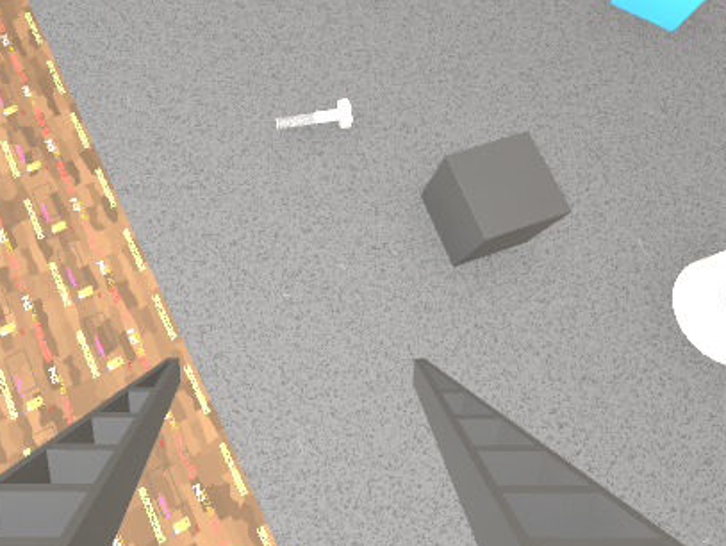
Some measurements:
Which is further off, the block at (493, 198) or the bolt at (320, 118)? The bolt sits farther back.
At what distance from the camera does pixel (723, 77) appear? Close to 0.399 m.
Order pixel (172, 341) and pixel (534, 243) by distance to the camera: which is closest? I'd say pixel (534, 243).
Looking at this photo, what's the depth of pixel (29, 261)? 1.035 m or so.
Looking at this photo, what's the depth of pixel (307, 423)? About 0.280 m from the camera.
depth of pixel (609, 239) Close to 0.345 m.
